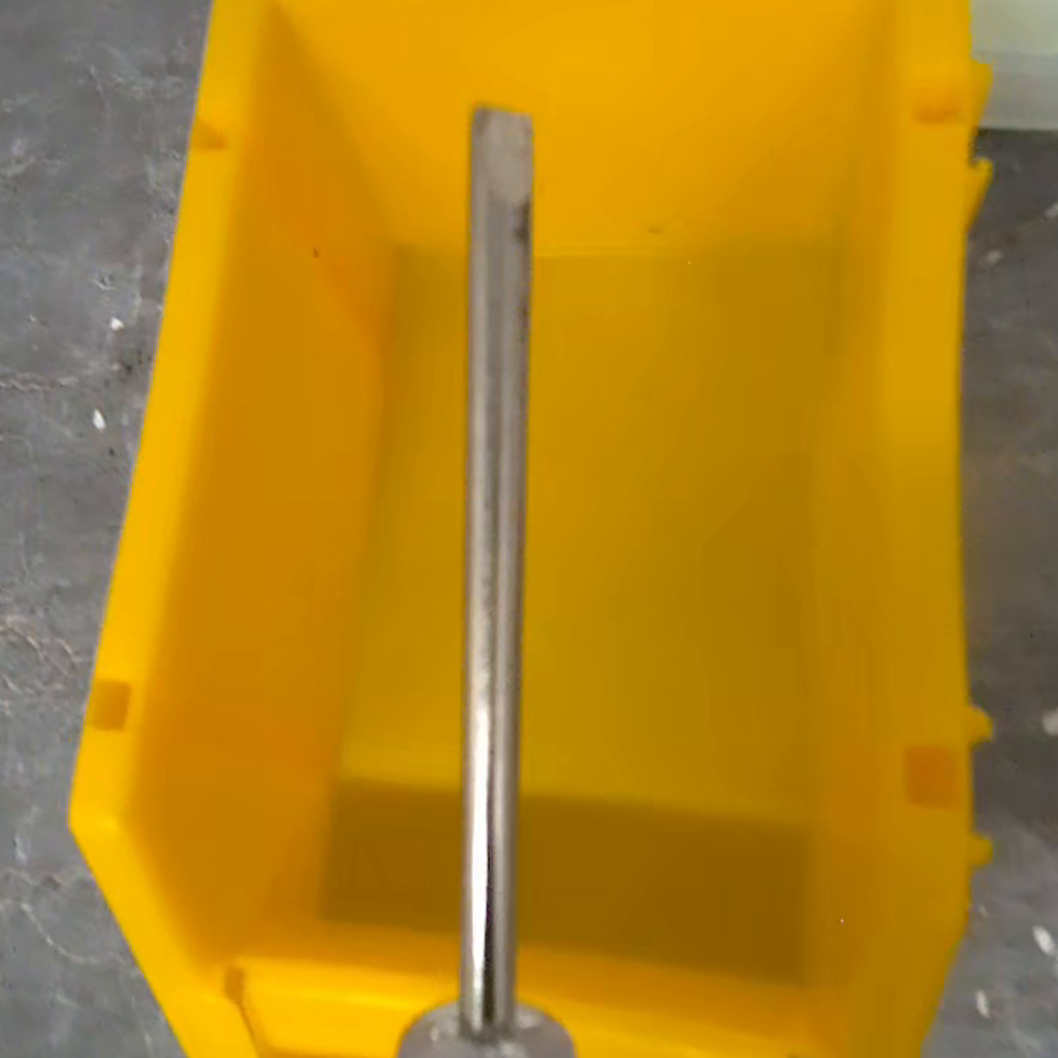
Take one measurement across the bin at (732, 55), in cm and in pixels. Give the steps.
Physical size: about 11.9 cm
Edge pixels: (149, 400), (958, 545)
Size in the image = sqrt((958 - 149)^2 + (545 - 400)^2) = 822 px
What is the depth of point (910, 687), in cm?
12.9
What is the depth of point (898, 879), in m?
0.126
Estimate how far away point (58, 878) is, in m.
0.230
